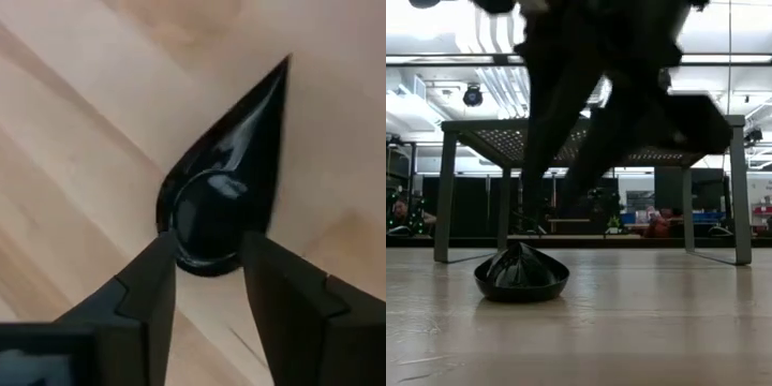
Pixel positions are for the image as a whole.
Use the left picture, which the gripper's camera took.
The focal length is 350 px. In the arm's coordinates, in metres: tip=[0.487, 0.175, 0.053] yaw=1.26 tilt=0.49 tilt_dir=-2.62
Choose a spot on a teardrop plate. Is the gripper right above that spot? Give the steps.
Teardrop plate: at (220, 193)
Spot straight below the gripper: (246, 227)
Offset right in the image: about -0.011 m
Offset up in the image: about 0.014 m
Image right, in the arm's axes = (cos(yaw), sin(yaw)) = (cos(1.26), sin(1.26)) = (0.306, 0.952)
Image up, in the arm's axes = (-sin(yaw), cos(yaw)) = (-0.952, 0.306)
Move = offset right * image right + offset up * image up = -0.011 * (0.306, 0.952) + 0.014 * (-0.952, 0.306) = (-0.017, -0.006) m
Goal = tip + move = (0.487, 0.175) + (-0.017, -0.006) = (0.470, 0.169) m
Distance to move = sqrt((-0.017)^2 + (-0.006)^2) = 0.018 m
Lined up (within 0.02 m)? 0.018 < 0.02, so yes
